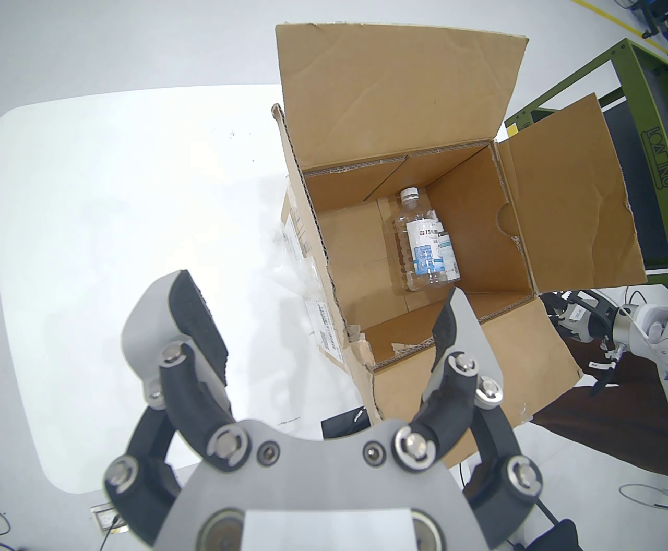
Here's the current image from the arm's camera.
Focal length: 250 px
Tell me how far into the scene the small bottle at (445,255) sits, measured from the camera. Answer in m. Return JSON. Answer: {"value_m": 0.450}
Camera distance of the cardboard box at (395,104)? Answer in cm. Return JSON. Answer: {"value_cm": 26.0}
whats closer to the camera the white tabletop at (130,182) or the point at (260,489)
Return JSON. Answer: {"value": "point at (260,489)"}
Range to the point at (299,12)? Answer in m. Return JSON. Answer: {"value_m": 1.171}
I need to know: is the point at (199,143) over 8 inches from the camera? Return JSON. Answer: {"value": true}
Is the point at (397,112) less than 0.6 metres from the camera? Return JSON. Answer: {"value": true}
